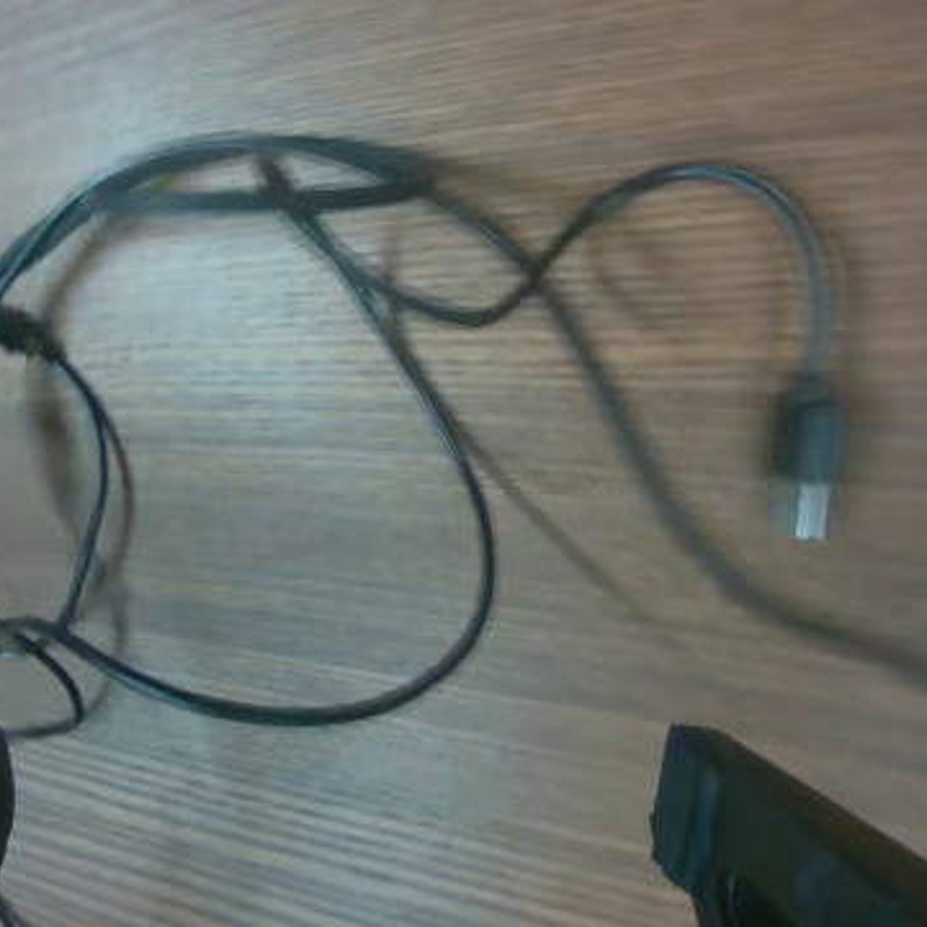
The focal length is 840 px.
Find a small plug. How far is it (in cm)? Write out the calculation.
Location: (809, 428)
Edges: (800, 539), (813, 375)
Span in the image = √((813 − 800)² + (539 − 375)²) = 165 px
Actual span ≈ 3.6 cm
Depth = focal length × actual span ÷ span in the image = 840 × 3.6 ÷ 165 = 18.3 cm
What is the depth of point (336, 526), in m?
0.237
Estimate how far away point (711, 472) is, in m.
0.190
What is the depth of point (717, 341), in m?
0.185
